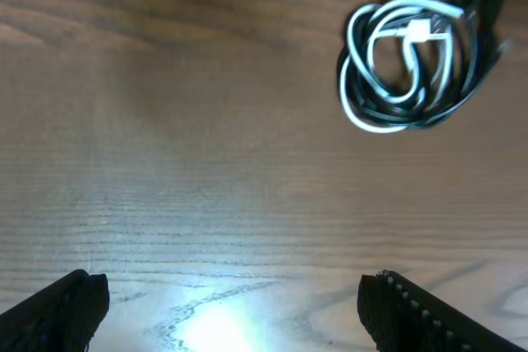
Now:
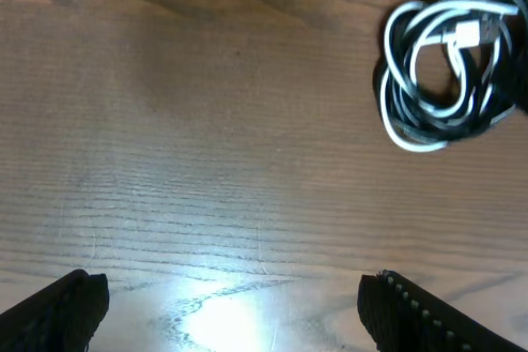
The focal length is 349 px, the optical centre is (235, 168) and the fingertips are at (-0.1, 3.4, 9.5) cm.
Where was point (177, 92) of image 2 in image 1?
[160, 114]
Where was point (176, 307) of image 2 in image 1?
[170, 315]
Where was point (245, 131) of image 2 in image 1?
[223, 145]
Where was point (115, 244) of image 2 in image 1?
[110, 257]
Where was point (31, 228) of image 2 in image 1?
[29, 247]
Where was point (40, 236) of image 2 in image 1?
[38, 255]
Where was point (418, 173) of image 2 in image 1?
[384, 174]
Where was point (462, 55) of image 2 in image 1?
[414, 49]
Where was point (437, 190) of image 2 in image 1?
[402, 188]
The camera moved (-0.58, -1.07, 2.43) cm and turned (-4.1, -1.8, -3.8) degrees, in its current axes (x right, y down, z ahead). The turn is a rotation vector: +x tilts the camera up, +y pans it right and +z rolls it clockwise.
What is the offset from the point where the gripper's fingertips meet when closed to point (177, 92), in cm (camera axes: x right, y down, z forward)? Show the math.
In image 1: (160, 114)
Lens distortion: small
Corrected for the turn = (160, 114) rotated by (4.1, 1.8, 3.8) degrees = (175, 84)
Parallax in y = 84 - 92 = -8 px, too small to triangulate
Depth ≈ 22.8 cm
Right of the camera = (x - centre x) * depth / focal length = (177 - 235) * 22.8 / 349 = -3.8 cm
Down from the camera = (y - centre y) * depth / focal length = (92 - 168) * 22.8 / 349 = -5.0 cm
Offset = (right, down, depth) - fingertips = (-3.8, -5.0, 22.8) - (-0.1, 3.4, 9.5) = (-3.7, -8.4, 13.3) cm
If I closed now, would that point be between the fingertips? no
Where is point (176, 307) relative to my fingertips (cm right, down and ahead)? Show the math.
In image 1: (170, 315)
Lens distortion: small
Corrected for the turn = (170, 315) rotated by (4.1, 1.8, 3.8) degrees = (174, 282)
Parallax in y = 282 - 307 = -25 px
Pixels from centre = 282 - 168 = 114 px
Depth = (focal length * move down - pixels from centre * move ahead) / parallax = (349 * (-1.07) - 114 * 2.43) / (-25) = (-373.43 - 277.02) / (-25) = -650.45 / (-25) = 26.0 cm
Right of the camera = (x - centre x) * depth / focal length = (176 - 235) * 26.0 / 349 = -4.4 cm
Down from the camera = (y - centre y) * depth / focal length = (307 - 168) * 26.0 / 349 = 10.4 cm
Offset = (right, down, depth) - fingertips = (-4.4, 10.4, 26.0) - (-0.1, 3.4, 9.5) = (-4.3, 7.0, 16.5) cm
If I closed now, would that point be between the fingertips? no
